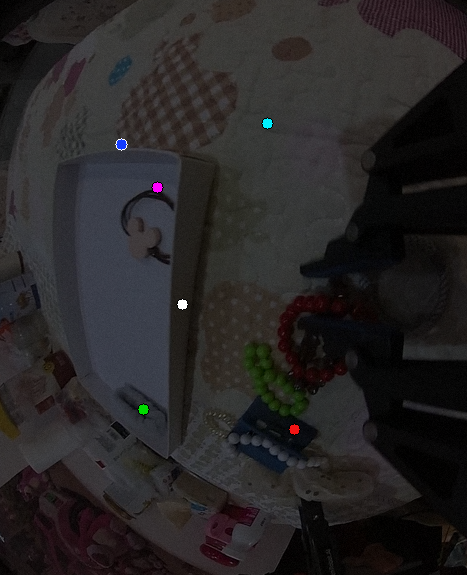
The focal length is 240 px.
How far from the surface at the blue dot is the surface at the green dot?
11.4 in.

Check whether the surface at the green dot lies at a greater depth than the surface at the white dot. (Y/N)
Y.

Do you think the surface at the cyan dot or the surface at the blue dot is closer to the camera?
The surface at the cyan dot.

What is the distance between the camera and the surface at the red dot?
6.4 in.

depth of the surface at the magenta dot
6.5 in.

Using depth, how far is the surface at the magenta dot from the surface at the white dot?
3.6 in.

